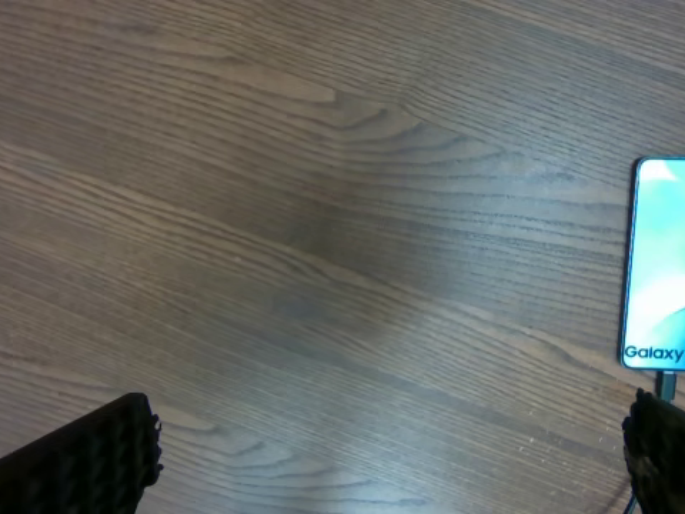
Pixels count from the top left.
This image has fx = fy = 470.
Please tell me the depth of point <119, 50> as seen from the camera. about 36.7 centimetres
Is point <624, 464> or point <487, 82> the nearer one? point <624, 464>
How far away from the viewer does point <69, 366> sit? about 40.3 centimetres
